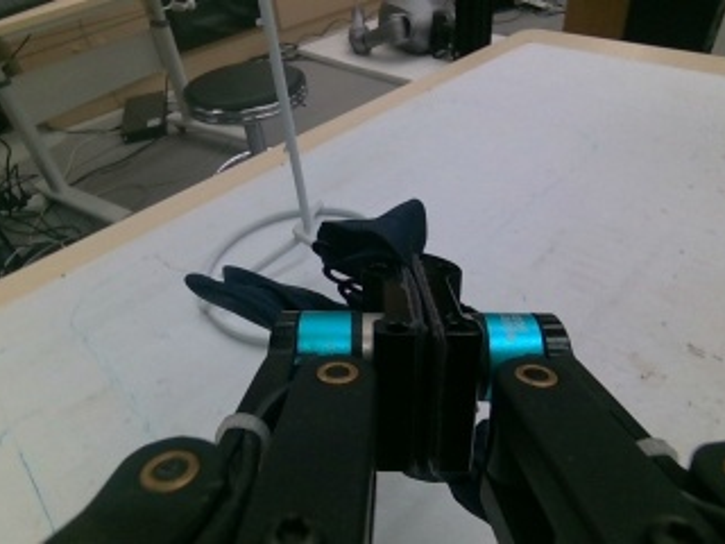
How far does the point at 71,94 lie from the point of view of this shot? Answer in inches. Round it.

62

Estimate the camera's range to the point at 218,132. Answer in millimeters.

1958

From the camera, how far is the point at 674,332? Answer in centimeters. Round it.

27

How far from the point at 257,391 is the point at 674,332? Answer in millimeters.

265

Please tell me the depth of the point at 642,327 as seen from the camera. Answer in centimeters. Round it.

27

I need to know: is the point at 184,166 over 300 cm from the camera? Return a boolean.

False

